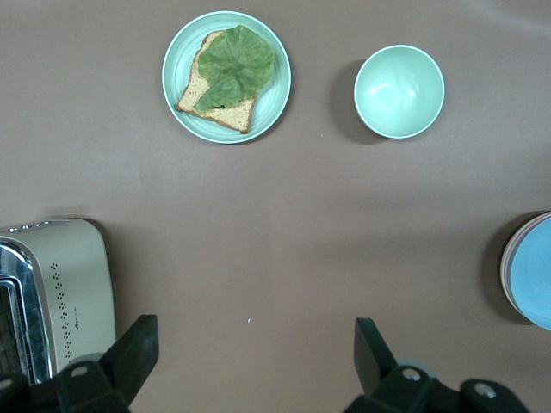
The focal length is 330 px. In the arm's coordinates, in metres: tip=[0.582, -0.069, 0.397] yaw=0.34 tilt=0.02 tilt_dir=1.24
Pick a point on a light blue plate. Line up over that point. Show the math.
Light blue plate: pixel (272, 99)
Spot straight below the gripper: (269, 230)
Offset right in the image ≈ 0.009 m
Offset up in the image ≈ 0.213 m
Image right, in the arm's axes = (cos(yaw), sin(yaw)) = (cos(0.34), sin(0.34)) = (0.943, 0.333)
Image up, in the arm's axes = (-sin(yaw), cos(yaw)) = (-0.333, 0.943)
Move = offset right * image right + offset up * image up = 0.009 * (0.943, 0.333) + 0.213 * (-0.333, 0.943) = (-0.062, 0.204) m
Goal = tip + move = (0.582, -0.069) + (-0.062, 0.204) = (0.520, 0.135) m
Length of the move = sqrt((-0.062)^2 + 0.204^2) = 0.213 m
Lined up before the move (within 0.02 m)? 0.213 >= 0.02, so no
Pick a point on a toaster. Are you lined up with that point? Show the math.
Toaster: pixel (56, 292)
Spot straight below the gripper: (269, 230)
Offset right in the image ≈ -0.269 m
Offset up in the image ≈ -0.055 m
Image right, in the arm's axes = (cos(yaw), sin(yaw)) = (cos(0.34), sin(0.34)) = (0.943, 0.333)
Image up, in the arm's axes = (-sin(yaw), cos(yaw)) = (-0.333, 0.943)
Move = offset right * image right + offset up * image up = -0.269 * (0.943, 0.333) + (-0.055) * (-0.333, 0.943) = (-0.235, -0.141) m
Goal = tip + move = (0.582, -0.069) + (-0.235, -0.141) = (0.347, -0.210) m
Length of the move = sqrt((-0.235)^2 + (-0.141)^2) = 0.274 m
Lined up (within 0.02 m)? 0.274 >= 0.02, so no
